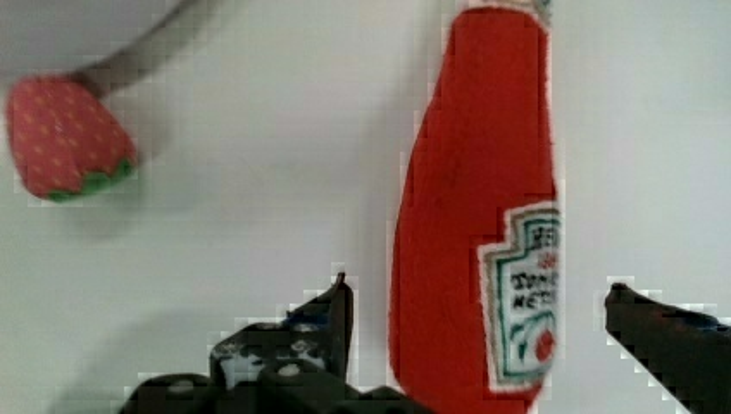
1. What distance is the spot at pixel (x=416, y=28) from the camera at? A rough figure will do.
Around 0.23 m
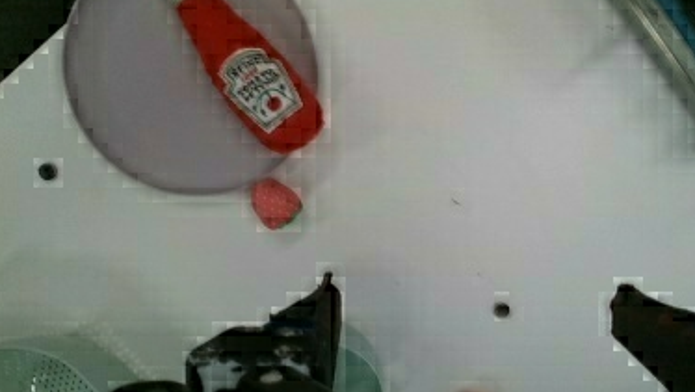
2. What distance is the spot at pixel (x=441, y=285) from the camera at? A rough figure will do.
Around 0.57 m
